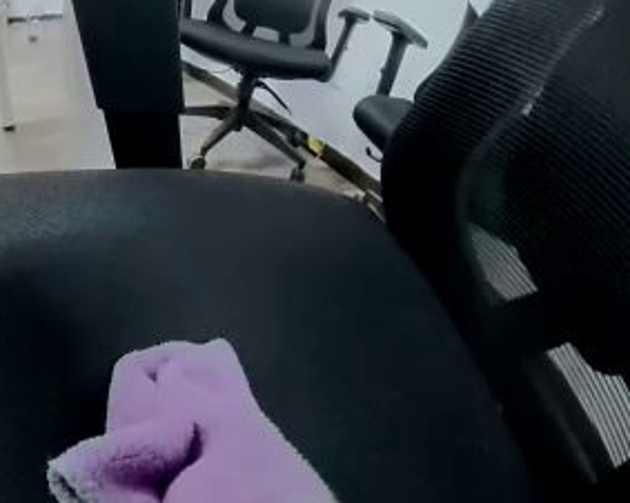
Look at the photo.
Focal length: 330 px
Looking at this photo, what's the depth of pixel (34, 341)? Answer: Close to 8.9 centimeters.
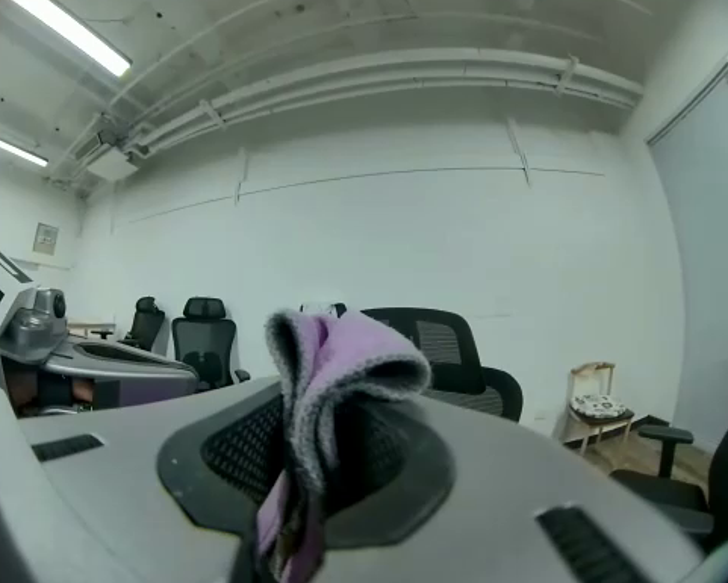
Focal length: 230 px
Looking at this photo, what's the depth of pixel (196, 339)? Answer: Close to 146.0 centimeters.
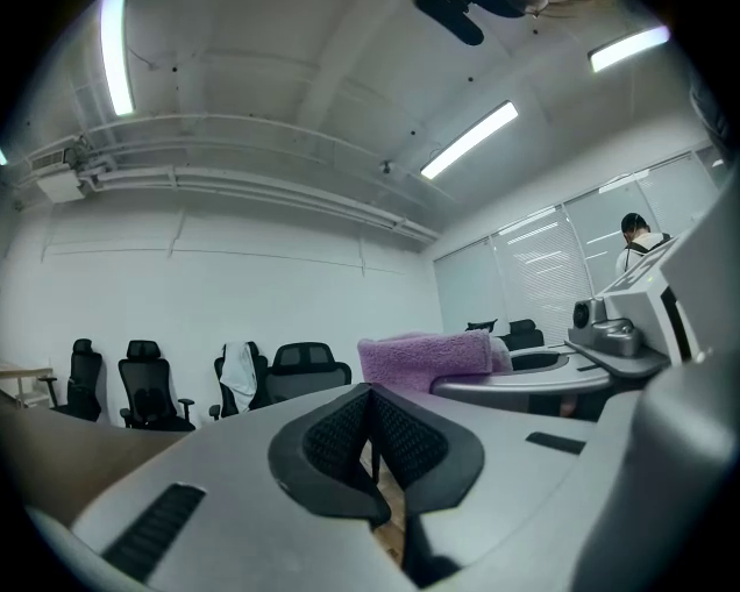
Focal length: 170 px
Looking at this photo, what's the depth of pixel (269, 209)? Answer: Close to 198.7 centimeters.
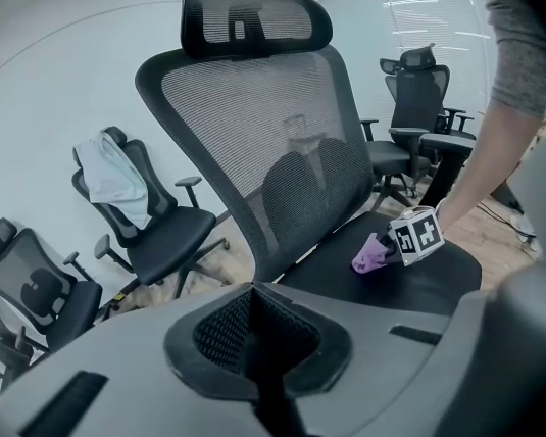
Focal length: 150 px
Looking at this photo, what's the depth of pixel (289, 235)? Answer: Close to 32.9 centimeters.
